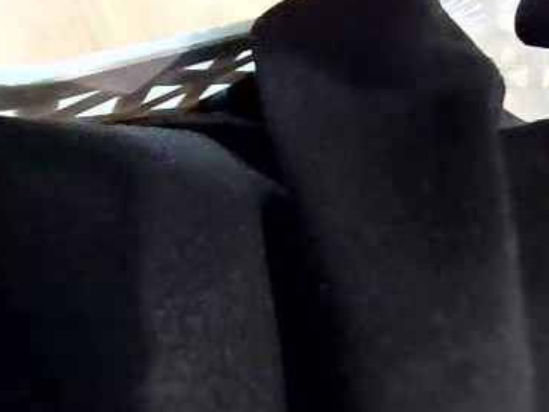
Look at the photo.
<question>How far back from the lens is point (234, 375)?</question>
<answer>71 mm.</answer>
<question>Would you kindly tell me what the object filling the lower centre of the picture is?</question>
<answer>It is a piece of black fabric.</answer>
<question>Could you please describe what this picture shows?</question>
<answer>It is a close-up view of dark fabric draped in folds, with a pale openwork edge and a light, wood-coloured surface behind it.</answer>
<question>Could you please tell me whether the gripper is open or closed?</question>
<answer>I can't tell, because the gripper's jaws aren't clearly visible in this photo.</answer>
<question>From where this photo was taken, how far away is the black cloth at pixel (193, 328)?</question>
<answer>72 mm.</answer>
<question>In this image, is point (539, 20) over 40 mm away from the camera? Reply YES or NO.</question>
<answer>YES.</answer>
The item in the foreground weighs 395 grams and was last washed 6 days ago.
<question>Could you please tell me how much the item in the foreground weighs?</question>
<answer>It weighs 395 grams.</answer>
